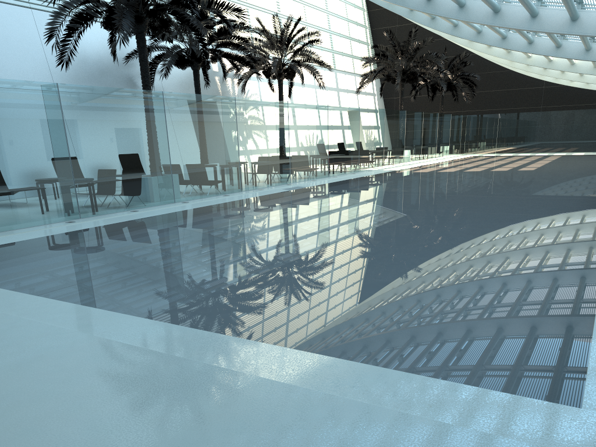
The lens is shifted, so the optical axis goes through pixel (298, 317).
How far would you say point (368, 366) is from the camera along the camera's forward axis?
3524mm

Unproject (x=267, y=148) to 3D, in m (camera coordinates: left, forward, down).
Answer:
(0.97, 16.19, -5.40)

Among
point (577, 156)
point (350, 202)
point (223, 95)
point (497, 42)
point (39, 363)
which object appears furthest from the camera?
point (577, 156)

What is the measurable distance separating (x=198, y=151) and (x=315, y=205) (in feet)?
12.7

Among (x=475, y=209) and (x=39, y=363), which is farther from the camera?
(x=475, y=209)

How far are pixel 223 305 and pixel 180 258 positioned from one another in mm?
2349

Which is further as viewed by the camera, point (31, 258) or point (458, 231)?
point (458, 231)

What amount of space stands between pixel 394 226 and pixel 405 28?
35.3m

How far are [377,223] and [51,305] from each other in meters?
5.95

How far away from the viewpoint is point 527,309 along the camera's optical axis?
455cm

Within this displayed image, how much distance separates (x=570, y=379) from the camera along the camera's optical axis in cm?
326

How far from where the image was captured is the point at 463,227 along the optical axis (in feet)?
28.2

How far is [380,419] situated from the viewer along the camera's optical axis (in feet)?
9.15

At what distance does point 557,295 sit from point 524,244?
2483 millimetres

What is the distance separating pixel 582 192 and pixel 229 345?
12316 mm

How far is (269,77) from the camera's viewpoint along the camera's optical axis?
931 inches

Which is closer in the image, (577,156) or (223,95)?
(223,95)

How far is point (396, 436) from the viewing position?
2.63 m

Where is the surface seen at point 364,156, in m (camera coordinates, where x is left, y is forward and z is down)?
(-2.95, 22.48, -7.13)

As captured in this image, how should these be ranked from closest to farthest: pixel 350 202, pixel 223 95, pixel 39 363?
pixel 39 363
pixel 350 202
pixel 223 95

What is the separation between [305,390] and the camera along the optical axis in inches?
124

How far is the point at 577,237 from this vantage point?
755 cm

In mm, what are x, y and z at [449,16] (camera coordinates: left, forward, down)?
(-4155, 13959, -8306)
